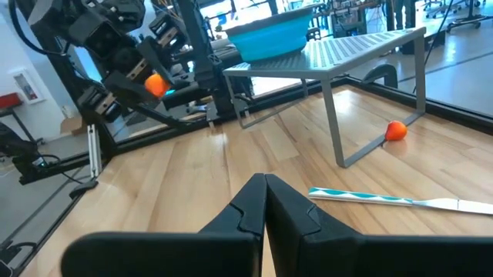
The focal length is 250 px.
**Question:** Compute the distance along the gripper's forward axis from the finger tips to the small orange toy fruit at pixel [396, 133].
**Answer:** 285 mm

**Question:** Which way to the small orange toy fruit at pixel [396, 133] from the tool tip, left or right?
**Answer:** right

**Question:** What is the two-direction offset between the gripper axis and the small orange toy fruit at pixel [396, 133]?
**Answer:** 236 mm to the right, 76 mm down

